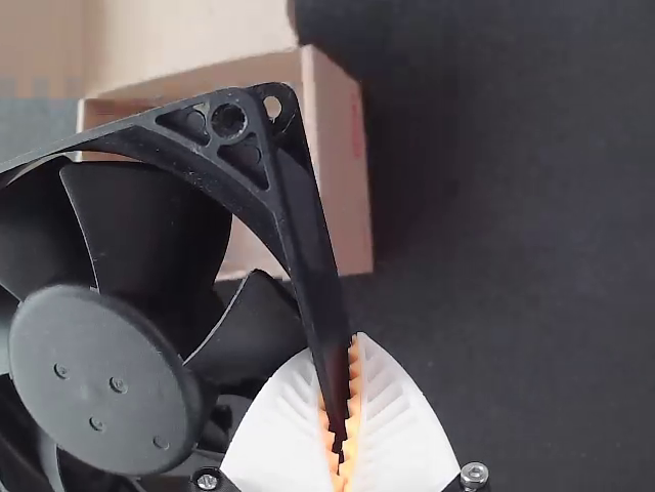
[request] Estimate the camera's range to point (446, 315).
[reply] 34.7 cm.
[request] farther from camera: point (144, 46) or point (390, 89)?
[reply] It would be point (390, 89).
[request] Find the depth of point (515, 441).
[reply] Roughly 33.0 cm from the viewpoint.
[request] Work out whether point (609, 172) or point (403, 415) is the more distant one.
[reply] Point (609, 172) is more distant.
[request] If I'm looking through this camera, how far away is point (543, 26)?
[reply] It's 32.2 cm away.
[request] How long would a straight line from point (144, 46) to point (390, 89) be?
[reply] Approximately 16.4 cm.
